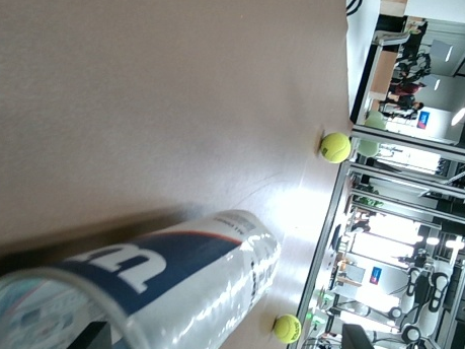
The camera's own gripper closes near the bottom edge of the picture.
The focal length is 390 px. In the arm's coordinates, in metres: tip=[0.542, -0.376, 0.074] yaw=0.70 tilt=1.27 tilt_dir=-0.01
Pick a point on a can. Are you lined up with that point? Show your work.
Can: pixel (152, 299)
Spot straight below the gripper: (189, 331)
Error right in the picture: about -0.002 m
Error up in the picture: about 0.021 m
Picture right, in the arm's axes = (cos(yaw), sin(yaw)) = (cos(0.70), sin(0.70)) = (0.765, 0.644)
Picture up, in the arm's axes = (-sin(yaw), cos(yaw)) = (-0.644, 0.765)
Move = error right * picture right + error up * picture up = -0.002 * (0.765, 0.644) + 0.021 * (-0.644, 0.765) = (-0.015, 0.015) m
Goal = tip + move = (0.542, -0.376) + (-0.015, 0.015) = (0.527, -0.361) m
Distance to move = sqrt((-0.015)^2 + 0.015^2) = 0.021 m
Lined up (within 0.02 m)? 0.021 >= 0.02, so no
